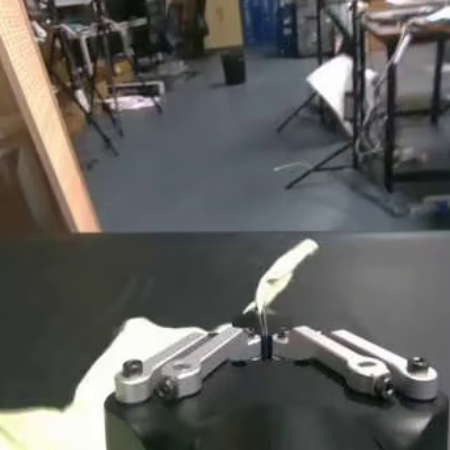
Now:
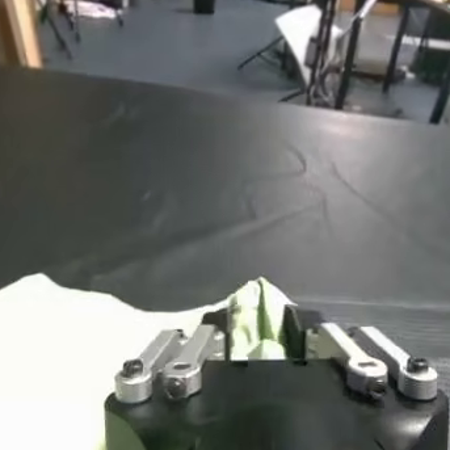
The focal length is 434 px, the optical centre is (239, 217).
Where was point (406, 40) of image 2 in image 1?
[446, 67]
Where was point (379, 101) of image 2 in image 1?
[430, 136]
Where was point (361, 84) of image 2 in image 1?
[407, 122]
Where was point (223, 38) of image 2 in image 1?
[258, 104]
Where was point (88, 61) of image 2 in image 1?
[133, 153]
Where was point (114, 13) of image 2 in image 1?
[152, 101]
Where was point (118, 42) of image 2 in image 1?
[160, 130]
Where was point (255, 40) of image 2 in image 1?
[289, 99]
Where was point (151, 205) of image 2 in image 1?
out of view
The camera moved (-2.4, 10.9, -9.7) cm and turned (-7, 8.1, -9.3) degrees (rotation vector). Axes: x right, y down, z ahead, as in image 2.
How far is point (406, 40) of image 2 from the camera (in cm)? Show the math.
Match in image 1: (446, 67)
Lens distortion: small
Without the rotation = (446, 67) rotated by (7, -8.1, 9.3) degrees = (407, 47)
Disparity in y = 47 - 40 = 7 px, too small to triangulate
Depth by eye ≈ 359.5 cm
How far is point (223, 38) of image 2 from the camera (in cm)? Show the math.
Match in image 1: (258, 104)
Lens distortion: small
Without the rotation = (258, 104) rotated by (7, -8.1, 9.3) degrees = (219, 45)
Disparity in y = 45 - 38 = 7 px, too small to triangulate
Depth by eye ≈ 391.5 cm
